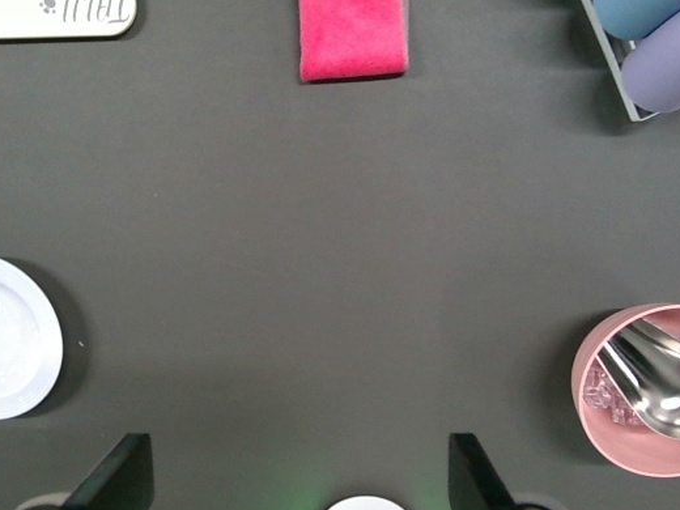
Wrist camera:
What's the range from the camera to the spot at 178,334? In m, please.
Depth: 0.640 metres.
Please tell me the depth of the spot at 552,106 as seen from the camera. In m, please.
It's about 0.586 metres away.
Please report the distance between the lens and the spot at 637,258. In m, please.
Its depth is about 0.606 metres.
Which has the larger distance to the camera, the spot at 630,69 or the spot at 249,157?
The spot at 249,157, by depth.
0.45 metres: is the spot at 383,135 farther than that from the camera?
Yep
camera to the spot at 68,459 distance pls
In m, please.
The camera is 0.671 metres from the spot at 68,459.
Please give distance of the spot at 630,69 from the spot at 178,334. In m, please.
Close to 0.587 metres.
